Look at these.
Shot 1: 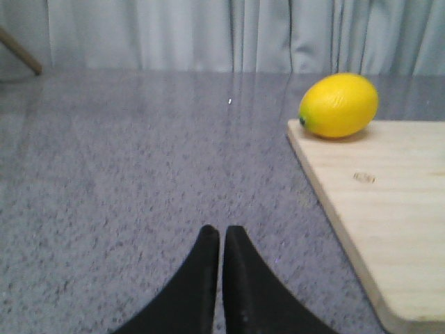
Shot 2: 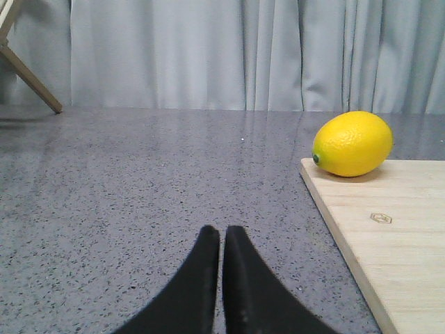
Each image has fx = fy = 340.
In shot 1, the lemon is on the right.
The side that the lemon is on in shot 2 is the right.
